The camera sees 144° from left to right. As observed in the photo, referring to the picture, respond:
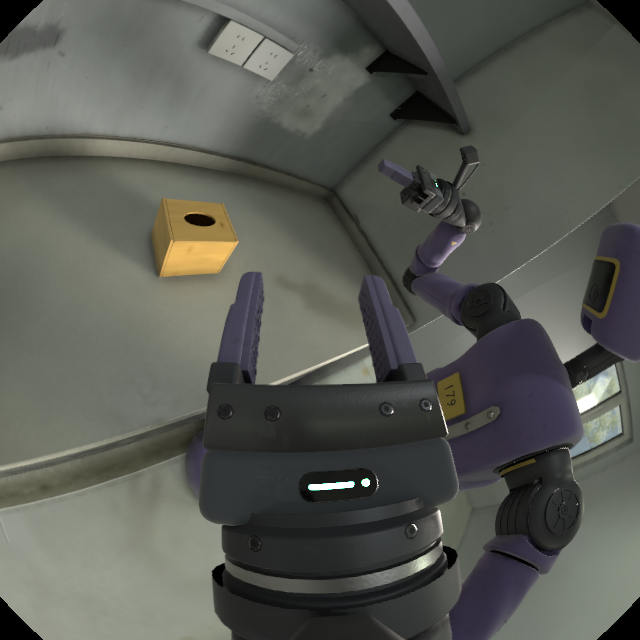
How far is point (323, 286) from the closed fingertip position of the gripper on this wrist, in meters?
0.530

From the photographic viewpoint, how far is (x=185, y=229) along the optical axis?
332 millimetres

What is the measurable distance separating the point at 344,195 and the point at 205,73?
699mm

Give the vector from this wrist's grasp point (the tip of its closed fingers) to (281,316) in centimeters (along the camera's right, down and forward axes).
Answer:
(-7.4, 1.1, 37.8)

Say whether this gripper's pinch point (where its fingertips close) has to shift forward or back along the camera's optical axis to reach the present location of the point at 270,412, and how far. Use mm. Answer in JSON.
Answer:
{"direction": "back", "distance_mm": 66}

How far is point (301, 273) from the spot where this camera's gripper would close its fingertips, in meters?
0.502

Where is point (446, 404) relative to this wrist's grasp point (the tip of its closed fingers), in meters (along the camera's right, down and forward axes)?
(0.179, 0.135, 0.181)

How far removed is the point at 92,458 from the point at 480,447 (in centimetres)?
121.3

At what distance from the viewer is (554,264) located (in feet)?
4.804

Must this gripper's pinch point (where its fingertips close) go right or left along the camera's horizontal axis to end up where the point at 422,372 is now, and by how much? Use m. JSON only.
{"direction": "right", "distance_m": 0.041}

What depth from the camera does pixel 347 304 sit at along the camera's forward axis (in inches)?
27.08

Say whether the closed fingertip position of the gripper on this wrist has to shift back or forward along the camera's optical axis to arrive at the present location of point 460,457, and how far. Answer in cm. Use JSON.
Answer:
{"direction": "forward", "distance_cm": 12.1}

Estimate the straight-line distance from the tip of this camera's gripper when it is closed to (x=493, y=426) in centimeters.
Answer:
26.7

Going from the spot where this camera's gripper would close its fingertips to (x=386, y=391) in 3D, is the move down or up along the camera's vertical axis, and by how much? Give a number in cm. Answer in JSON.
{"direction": "down", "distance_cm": 3.9}

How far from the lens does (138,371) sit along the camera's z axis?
27.9 cm

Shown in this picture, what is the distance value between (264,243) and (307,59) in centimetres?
50.1

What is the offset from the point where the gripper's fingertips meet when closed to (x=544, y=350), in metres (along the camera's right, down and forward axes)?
(0.275, 0.055, 0.093)

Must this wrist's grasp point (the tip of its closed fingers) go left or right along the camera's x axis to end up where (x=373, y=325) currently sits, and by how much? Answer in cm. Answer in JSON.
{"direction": "right", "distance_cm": 2.7}

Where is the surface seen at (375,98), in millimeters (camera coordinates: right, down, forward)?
(173, -690, 569)

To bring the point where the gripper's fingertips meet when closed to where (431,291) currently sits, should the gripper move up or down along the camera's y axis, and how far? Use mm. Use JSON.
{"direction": "up", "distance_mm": 41}
